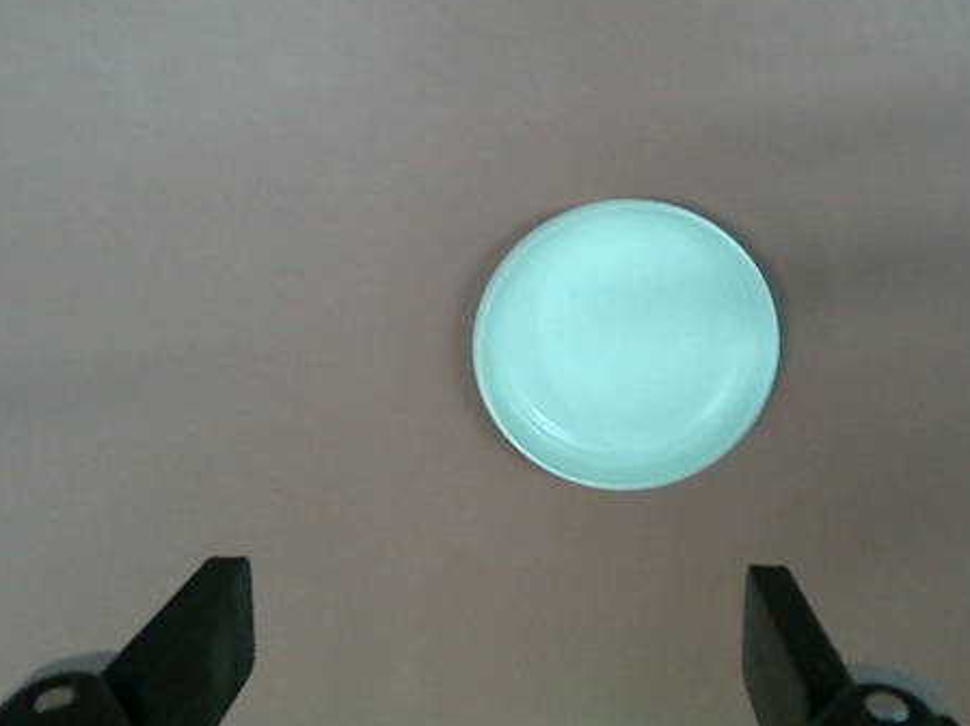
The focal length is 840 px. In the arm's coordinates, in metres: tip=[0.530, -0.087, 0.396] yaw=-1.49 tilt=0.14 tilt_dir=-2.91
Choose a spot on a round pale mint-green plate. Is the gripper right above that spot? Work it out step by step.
Round pale mint-green plate: pixel (625, 325)
Going straight down, the gripper lands at: (524, 256)
Gap right in the picture ≈ 0.067 m
Gap up in the picture ≈ -0.054 m
Picture right, in the arm's axes = (cos(yaw), sin(yaw)) = (cos(-1.49), sin(-1.49)) = (0.081, -0.997)
Picture up, in the arm's axes = (-sin(yaw), cos(yaw)) = (0.997, 0.081)
Move = gap right × picture right + gap up × picture up = 0.067 × (0.081, -0.997) + (-0.054) × (0.997, 0.081) = (-0.048, -0.071) m
Target = tip + move = (0.530, -0.087) + (-0.048, -0.071) = (0.482, -0.158) m
Distance to move = √((-0.048)² + (-0.071)²) = 0.086 m
Lined up (within 0.02 m)? 0.086 ≥ 0.02, so no
